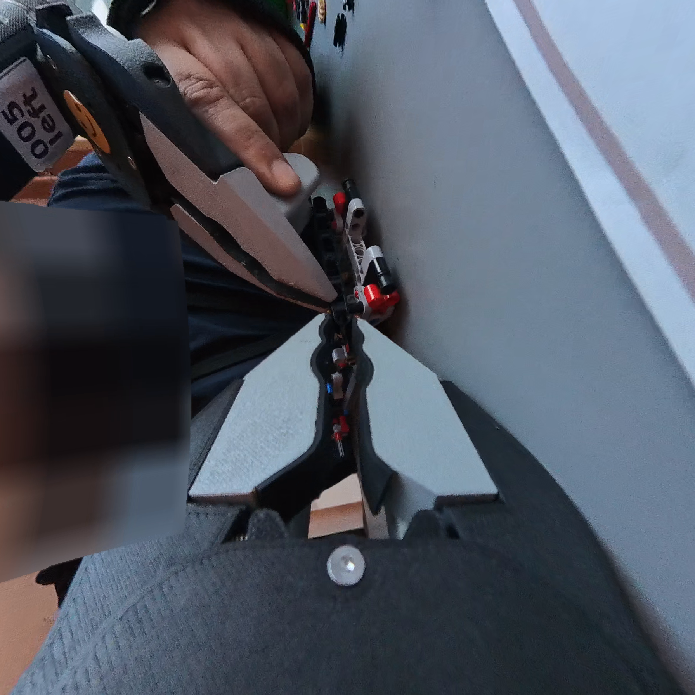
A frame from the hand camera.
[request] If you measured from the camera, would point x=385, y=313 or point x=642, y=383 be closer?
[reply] Point x=642, y=383
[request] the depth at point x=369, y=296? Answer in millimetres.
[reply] Approximately 139 mm
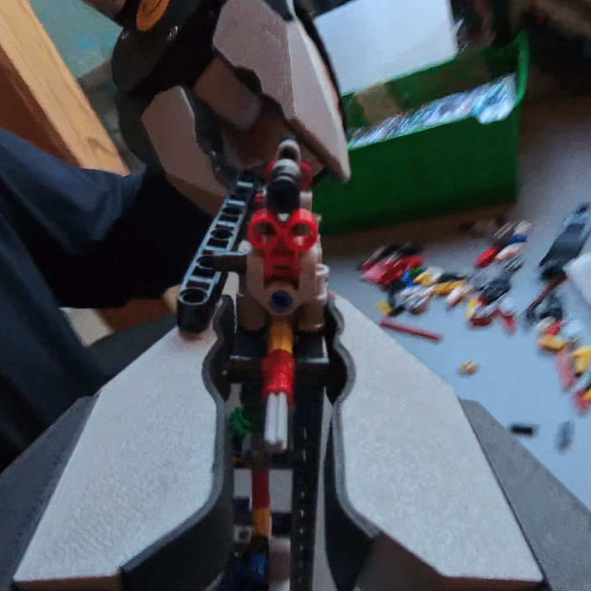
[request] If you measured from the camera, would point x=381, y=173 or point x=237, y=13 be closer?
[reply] Point x=237, y=13
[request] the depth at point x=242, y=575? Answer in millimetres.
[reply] Approximately 124 mm
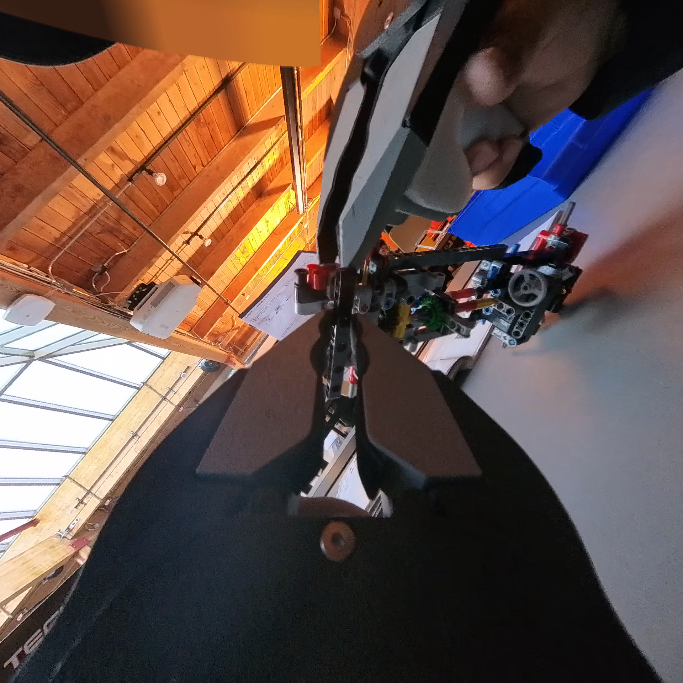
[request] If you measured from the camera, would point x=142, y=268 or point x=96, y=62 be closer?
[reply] Point x=96, y=62
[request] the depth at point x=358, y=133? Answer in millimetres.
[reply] Approximately 143 mm
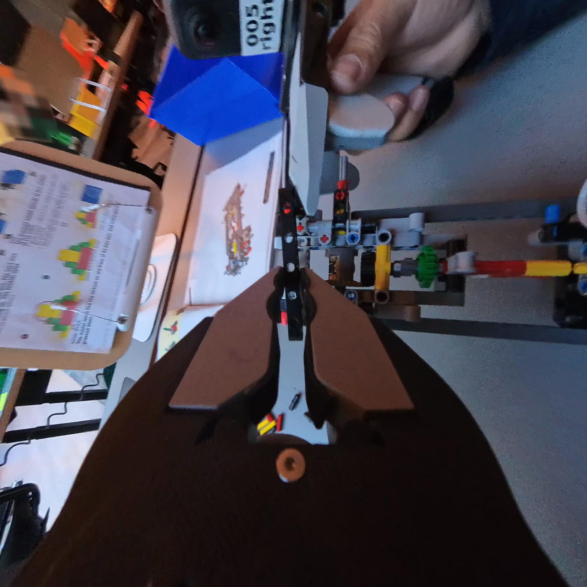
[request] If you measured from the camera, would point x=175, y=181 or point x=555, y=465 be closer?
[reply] Point x=555, y=465
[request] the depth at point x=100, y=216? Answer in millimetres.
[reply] Approximately 404 mm
